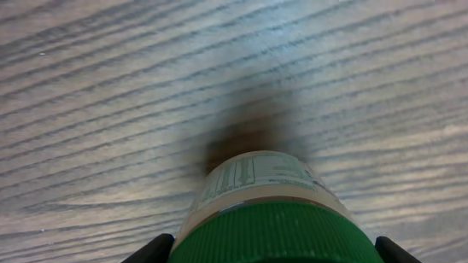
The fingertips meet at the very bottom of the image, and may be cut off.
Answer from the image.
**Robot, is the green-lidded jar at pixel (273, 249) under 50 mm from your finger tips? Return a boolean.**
True

